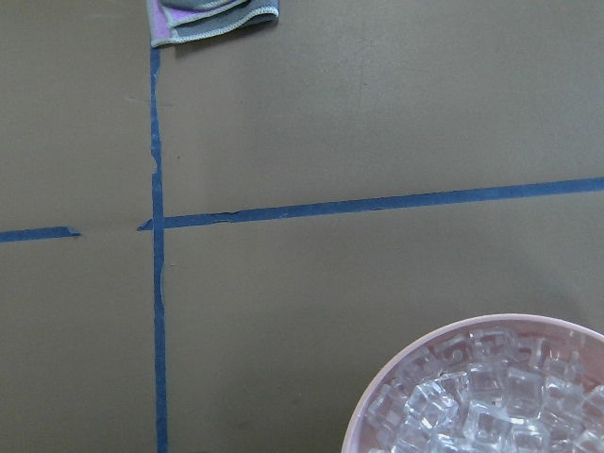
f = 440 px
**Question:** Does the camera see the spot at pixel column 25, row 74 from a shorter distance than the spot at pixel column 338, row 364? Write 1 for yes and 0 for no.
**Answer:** 0

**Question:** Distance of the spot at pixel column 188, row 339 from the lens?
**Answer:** approx. 37.2 cm

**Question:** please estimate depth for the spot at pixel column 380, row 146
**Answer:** approx. 36.9 cm

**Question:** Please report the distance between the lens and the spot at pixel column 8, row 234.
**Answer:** approx. 40.5 cm

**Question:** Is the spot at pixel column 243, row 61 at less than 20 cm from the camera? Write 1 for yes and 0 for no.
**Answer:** 0

